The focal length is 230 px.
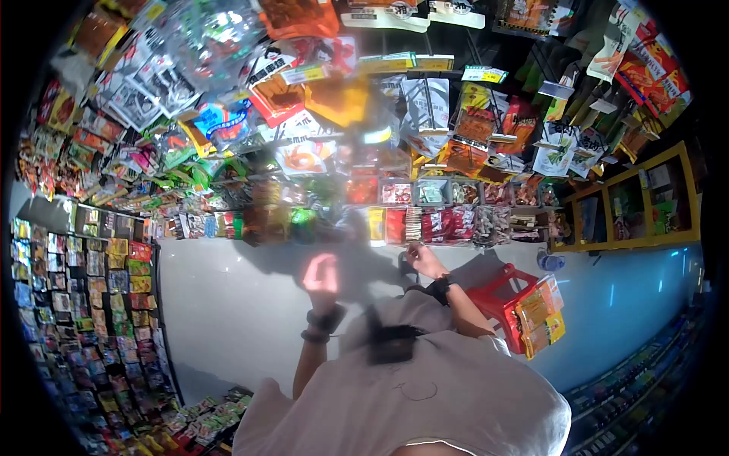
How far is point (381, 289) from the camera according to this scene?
1.248 metres

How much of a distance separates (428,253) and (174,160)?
0.998 metres

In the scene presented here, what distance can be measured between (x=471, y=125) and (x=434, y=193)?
0.560 m

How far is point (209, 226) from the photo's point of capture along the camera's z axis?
146.4cm

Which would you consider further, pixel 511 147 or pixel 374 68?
pixel 511 147

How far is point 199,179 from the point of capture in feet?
3.211

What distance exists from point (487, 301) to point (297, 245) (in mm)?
1225

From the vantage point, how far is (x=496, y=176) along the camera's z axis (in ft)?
3.208

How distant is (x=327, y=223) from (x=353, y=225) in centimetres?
15.1

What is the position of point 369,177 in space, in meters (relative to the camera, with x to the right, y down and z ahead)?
(0.027, -0.290, 1.304)

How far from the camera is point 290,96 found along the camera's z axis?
0.601 meters

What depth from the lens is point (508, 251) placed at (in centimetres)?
131.9

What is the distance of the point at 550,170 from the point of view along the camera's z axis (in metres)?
0.705

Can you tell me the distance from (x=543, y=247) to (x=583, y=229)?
398 mm

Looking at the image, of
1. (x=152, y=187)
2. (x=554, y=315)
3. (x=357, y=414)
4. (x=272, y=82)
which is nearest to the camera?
(x=357, y=414)

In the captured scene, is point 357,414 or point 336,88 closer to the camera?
point 357,414

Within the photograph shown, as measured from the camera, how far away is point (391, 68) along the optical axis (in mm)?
343

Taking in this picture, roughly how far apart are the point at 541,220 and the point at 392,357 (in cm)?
152.4

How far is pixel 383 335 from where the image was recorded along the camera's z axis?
432mm

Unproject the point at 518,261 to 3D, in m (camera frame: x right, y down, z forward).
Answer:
(1.043, 0.222, 1.322)

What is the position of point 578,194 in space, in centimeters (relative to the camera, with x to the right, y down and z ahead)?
(126.8, -19.8, 93.0)

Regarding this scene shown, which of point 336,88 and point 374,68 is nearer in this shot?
point 374,68

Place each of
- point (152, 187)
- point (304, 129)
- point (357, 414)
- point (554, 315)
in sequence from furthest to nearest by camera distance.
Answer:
point (152, 187)
point (554, 315)
point (304, 129)
point (357, 414)
